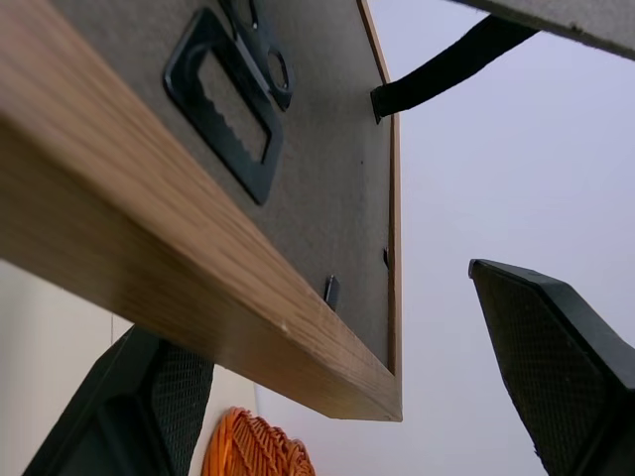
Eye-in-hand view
From the camera, how far is pixel (44,173)?
35 mm.

From the camera, how far is pixel (261,320)?
53 mm.

From the camera, how far is pixel (86,107)?
37 mm.

From the camera, how far is pixel (330,244)?
84 mm.

From the camera, how far is pixel (136,314)?
55 mm.

